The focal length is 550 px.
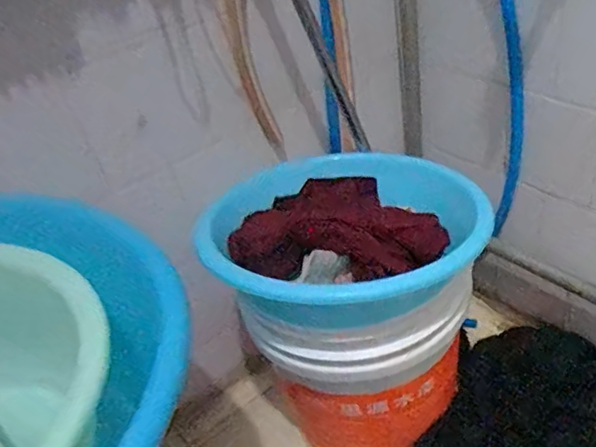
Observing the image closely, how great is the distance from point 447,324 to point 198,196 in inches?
18.95

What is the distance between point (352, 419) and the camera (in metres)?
0.706

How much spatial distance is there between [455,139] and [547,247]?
0.775 ft

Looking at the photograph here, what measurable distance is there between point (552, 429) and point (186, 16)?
762 millimetres

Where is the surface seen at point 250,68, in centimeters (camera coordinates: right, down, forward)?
(-5.8, -20.8, 79.9)

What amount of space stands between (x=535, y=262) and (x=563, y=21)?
1.261 ft

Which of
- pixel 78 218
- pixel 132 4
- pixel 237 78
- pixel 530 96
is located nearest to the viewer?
pixel 78 218

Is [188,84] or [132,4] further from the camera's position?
[188,84]

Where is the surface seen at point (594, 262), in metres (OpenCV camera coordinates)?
(0.463, 0.060, 0.804)

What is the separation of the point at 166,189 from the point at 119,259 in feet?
1.009

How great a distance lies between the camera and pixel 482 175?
0.909 metres

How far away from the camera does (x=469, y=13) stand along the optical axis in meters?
0.814

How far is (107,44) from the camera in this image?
642 mm

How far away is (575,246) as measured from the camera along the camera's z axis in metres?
0.823

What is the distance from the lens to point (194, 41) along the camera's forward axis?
0.742 metres

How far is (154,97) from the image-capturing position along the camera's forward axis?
75.2 centimetres

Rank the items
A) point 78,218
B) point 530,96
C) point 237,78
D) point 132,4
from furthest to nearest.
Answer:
point 237,78
point 530,96
point 132,4
point 78,218

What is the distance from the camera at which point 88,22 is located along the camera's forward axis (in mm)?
603

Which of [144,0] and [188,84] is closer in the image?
[144,0]

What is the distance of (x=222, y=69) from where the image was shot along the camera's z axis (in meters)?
0.808

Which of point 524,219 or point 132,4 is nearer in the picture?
point 132,4

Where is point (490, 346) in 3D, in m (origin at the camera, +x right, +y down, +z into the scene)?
(0.315, 0.201, 0.856)
